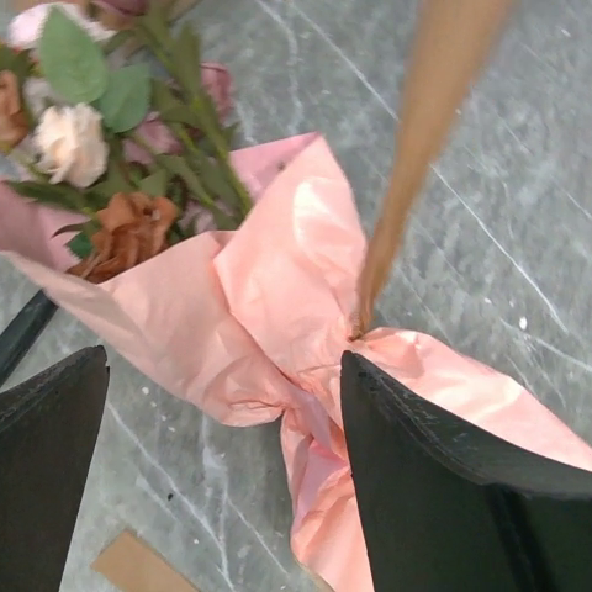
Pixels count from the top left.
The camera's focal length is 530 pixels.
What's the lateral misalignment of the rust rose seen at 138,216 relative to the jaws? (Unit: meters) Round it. left 0.05 meters
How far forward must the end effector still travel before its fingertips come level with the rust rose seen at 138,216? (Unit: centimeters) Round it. about 13 centimeters
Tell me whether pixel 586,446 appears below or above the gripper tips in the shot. below
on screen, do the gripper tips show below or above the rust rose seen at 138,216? below
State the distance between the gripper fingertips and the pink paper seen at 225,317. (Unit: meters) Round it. about 0.15 meters
